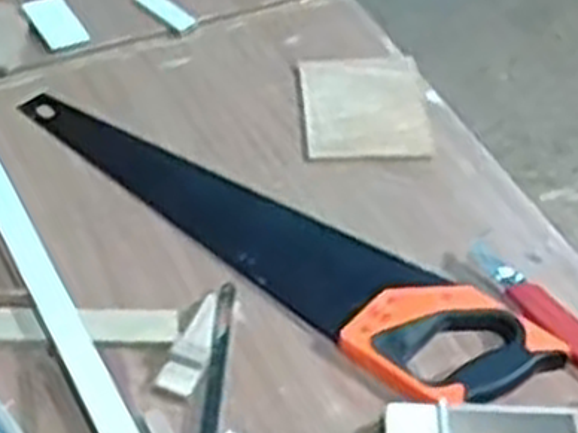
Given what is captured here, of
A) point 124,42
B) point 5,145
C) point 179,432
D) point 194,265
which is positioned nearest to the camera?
point 179,432

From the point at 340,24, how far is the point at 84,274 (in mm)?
419

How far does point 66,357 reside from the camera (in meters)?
0.838

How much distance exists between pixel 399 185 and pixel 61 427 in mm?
383

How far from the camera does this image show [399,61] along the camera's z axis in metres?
1.120

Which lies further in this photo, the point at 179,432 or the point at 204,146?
the point at 204,146

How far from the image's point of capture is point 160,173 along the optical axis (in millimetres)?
1010

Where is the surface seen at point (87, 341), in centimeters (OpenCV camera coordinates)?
(-15.0, 9.3, 84.7)

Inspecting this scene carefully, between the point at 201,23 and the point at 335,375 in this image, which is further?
the point at 201,23

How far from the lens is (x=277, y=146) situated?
3.427 ft

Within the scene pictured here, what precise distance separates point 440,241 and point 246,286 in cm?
17.6

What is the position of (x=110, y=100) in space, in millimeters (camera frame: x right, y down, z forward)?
(-168, -110, 1079)

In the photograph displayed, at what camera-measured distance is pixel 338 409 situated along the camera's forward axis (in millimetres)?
850

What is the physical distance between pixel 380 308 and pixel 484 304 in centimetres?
8.3

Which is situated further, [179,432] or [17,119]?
[17,119]

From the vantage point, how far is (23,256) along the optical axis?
89.8 centimetres

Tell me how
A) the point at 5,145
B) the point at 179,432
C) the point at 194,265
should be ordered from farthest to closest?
the point at 5,145 → the point at 194,265 → the point at 179,432

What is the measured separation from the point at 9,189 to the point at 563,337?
0.469 m

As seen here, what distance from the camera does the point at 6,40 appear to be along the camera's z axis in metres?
1.118

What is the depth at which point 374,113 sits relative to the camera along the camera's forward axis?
107.2 centimetres

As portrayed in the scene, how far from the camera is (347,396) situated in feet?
2.812

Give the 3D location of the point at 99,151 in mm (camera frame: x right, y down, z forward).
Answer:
(-172, -59, 1034)

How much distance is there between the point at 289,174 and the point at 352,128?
0.272 feet
